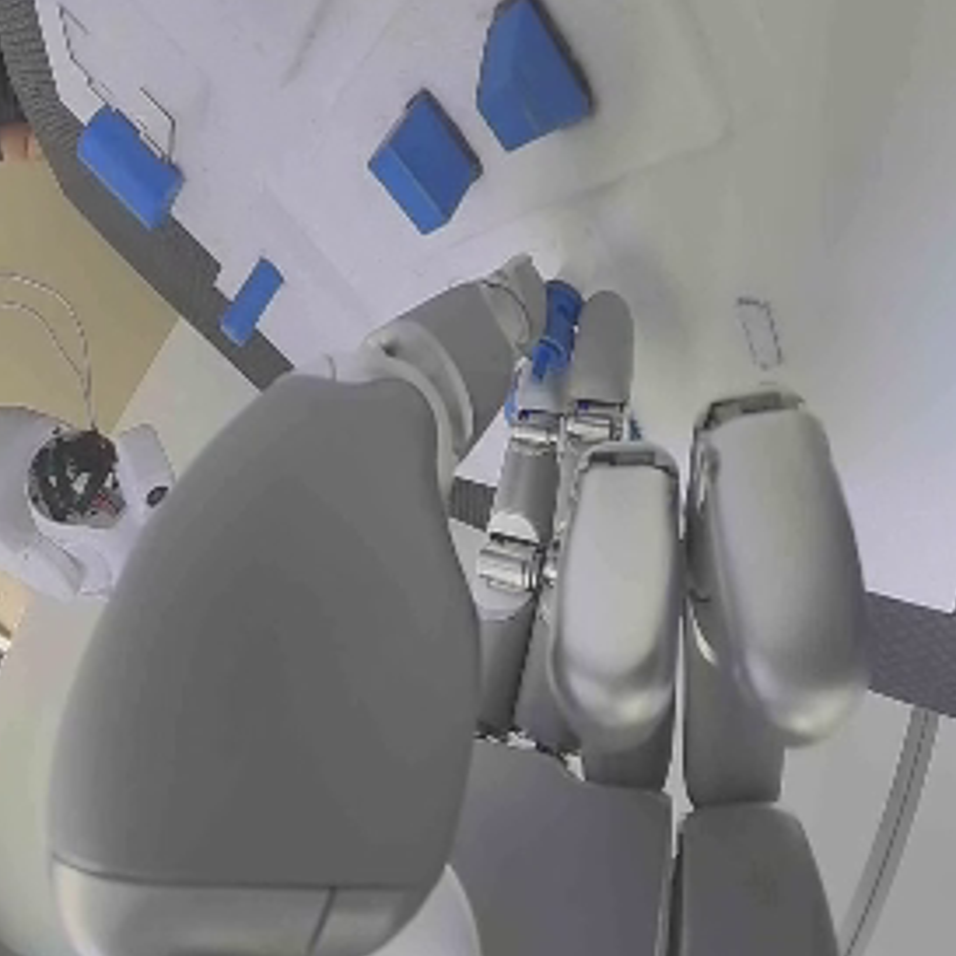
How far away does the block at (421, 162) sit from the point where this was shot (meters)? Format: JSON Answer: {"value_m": 0.099}
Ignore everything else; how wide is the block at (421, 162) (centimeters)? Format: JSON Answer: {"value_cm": 2.0}
